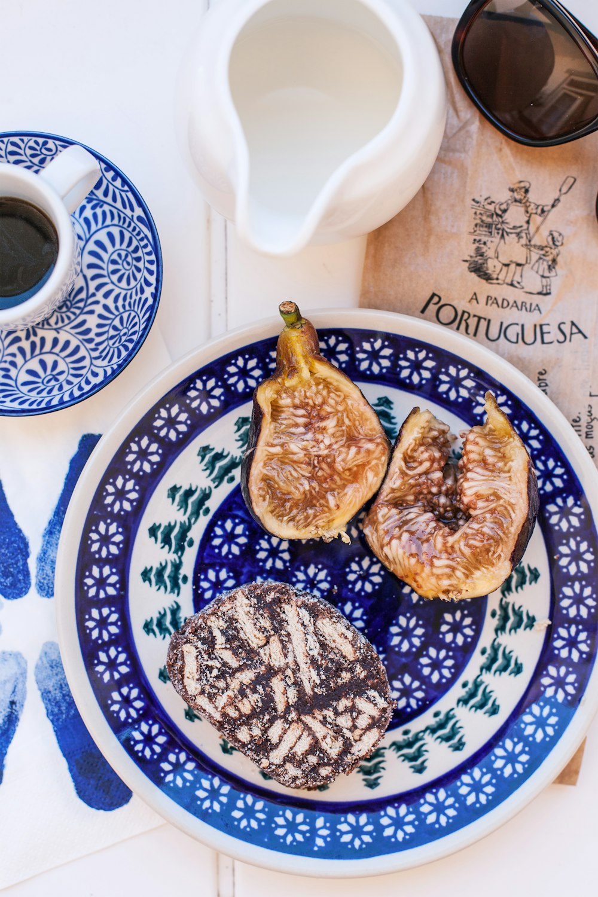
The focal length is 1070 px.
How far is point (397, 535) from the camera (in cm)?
32.7
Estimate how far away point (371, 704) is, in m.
0.334
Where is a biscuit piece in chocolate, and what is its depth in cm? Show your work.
Position in the image: (283, 681)
Endpoints: (190, 618), (375, 746)
Apparent size = sqrt((375 - 190)^2 + (746 - 618)^2) = 225 px
Actual size ≈ 7.0 cm
Depth = focal length * actual size / apparent size = 1070 * 7.0 / 225 = 33.3 cm
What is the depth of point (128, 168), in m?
0.351
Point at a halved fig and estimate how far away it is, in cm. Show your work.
Position in the image: (309, 442)
Endpoints: (293, 302), (314, 537)
Apparent size = sqrt((314 - 293)^2 + (537 - 302)^2) = 236 px
Actual size ≈ 7.3 cm
Depth = focal length * actual size / apparent size = 1070 * 7.3 / 236 = 33.1 cm
